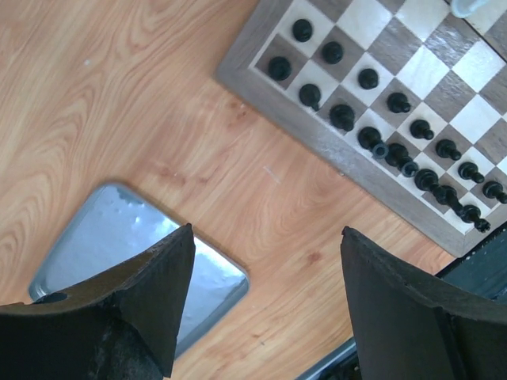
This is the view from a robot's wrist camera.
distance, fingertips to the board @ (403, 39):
19.7 centimetres
